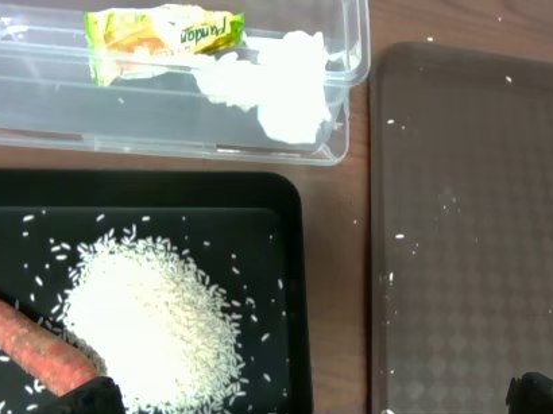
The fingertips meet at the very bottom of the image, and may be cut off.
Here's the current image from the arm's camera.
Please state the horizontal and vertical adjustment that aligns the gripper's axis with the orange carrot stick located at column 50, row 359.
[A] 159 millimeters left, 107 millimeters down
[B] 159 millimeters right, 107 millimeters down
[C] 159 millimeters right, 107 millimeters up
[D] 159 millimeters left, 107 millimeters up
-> [A]
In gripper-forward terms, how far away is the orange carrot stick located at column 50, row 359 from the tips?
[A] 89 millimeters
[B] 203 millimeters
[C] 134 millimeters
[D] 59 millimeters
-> [C]
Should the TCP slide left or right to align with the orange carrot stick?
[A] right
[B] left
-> [B]
